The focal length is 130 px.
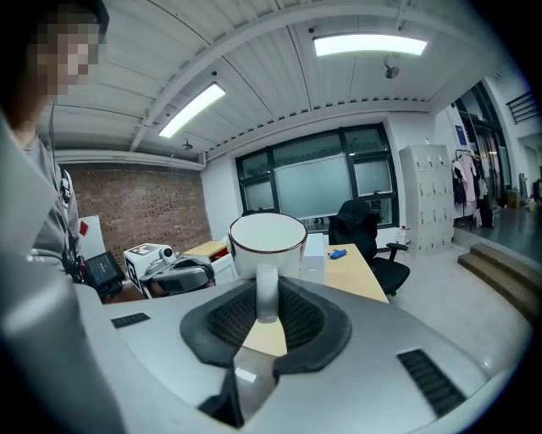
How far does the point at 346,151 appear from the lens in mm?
2063

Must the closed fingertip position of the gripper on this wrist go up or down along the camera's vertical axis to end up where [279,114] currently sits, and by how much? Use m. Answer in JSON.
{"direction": "up", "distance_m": 1.862}

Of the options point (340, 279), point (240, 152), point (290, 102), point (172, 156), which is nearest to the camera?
point (340, 279)

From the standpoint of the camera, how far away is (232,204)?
297.0cm

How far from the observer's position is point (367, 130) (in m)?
1.822

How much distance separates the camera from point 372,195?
203.4 cm

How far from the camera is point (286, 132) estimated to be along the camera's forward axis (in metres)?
2.139

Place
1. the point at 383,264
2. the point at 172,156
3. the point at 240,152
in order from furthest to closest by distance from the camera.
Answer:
the point at 240,152 → the point at 172,156 → the point at 383,264

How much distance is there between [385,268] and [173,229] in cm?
357.4

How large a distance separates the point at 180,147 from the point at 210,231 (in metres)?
2.243

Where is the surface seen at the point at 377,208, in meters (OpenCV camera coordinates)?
(2.043, -0.200, 2.046)

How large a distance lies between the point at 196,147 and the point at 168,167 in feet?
2.524

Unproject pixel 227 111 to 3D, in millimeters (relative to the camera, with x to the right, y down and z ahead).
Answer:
(-664, -1652, 1595)

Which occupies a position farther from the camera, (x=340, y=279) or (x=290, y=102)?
(x=290, y=102)

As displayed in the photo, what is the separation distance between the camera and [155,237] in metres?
2.043

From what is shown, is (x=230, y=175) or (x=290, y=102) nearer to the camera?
(x=290, y=102)

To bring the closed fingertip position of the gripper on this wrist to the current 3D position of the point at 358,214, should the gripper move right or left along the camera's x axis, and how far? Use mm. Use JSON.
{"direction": "right", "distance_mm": 882}

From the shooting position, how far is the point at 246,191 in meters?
3.086

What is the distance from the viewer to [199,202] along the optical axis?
310.5cm

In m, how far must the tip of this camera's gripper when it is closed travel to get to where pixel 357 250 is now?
1.156

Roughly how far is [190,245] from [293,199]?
2.634m

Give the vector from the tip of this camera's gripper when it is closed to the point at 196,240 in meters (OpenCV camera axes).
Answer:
(-1.841, 0.495, 2.853)

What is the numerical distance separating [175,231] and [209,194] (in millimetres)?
1260

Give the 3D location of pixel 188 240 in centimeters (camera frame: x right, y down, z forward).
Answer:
(-194.8, 51.8, 273.8)

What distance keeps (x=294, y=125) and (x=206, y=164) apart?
237.4 cm

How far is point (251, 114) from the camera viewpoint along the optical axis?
177.6 centimetres

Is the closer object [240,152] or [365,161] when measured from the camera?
[365,161]
